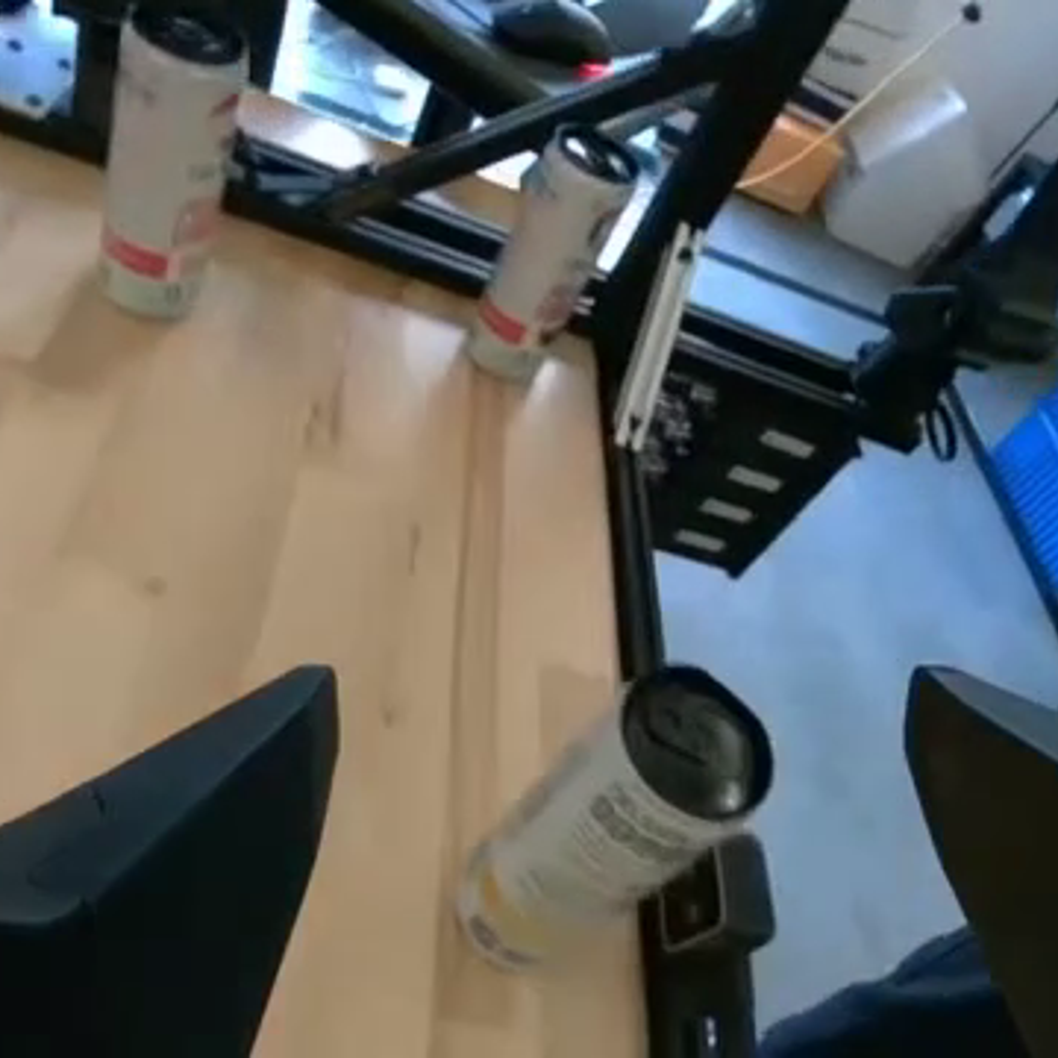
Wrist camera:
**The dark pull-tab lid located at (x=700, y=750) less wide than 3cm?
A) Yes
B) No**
B

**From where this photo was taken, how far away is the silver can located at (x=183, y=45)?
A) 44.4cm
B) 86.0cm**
A

